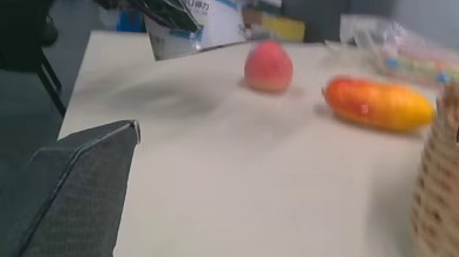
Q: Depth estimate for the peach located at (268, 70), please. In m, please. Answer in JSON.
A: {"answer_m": 0.508}
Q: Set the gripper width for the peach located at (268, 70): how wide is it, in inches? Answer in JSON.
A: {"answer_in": 2.0}
